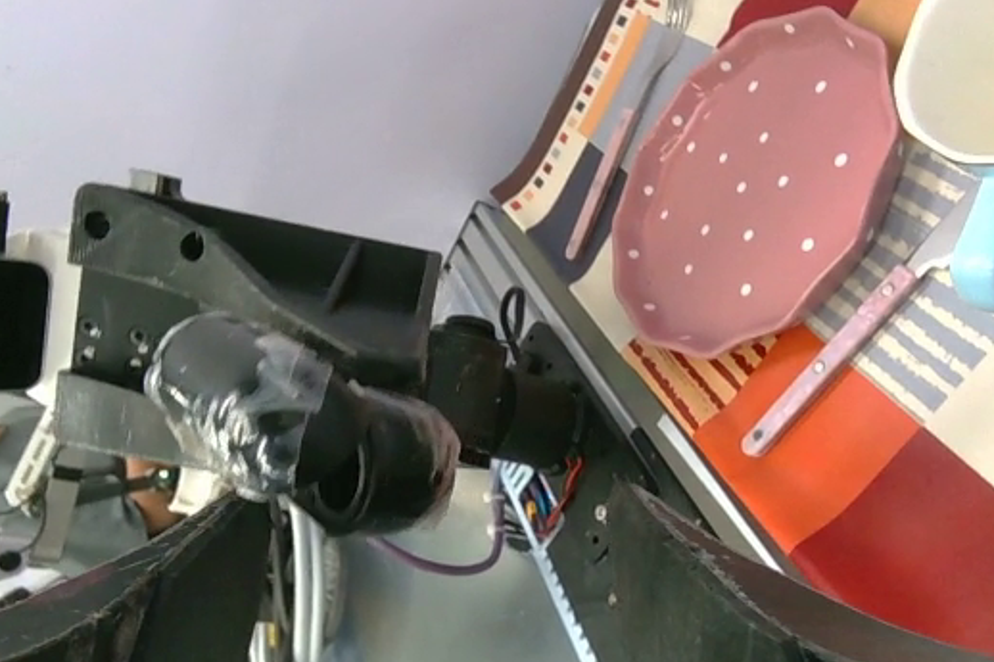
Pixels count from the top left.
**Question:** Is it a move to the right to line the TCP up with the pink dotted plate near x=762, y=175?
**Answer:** Yes

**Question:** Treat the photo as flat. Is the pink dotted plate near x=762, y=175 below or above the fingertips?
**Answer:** Above

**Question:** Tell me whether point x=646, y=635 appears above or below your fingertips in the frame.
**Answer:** Below

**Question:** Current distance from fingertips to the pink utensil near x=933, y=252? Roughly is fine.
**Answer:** Approximately 0.29 m

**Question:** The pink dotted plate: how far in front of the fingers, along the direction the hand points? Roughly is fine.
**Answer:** Approximately 0.28 m

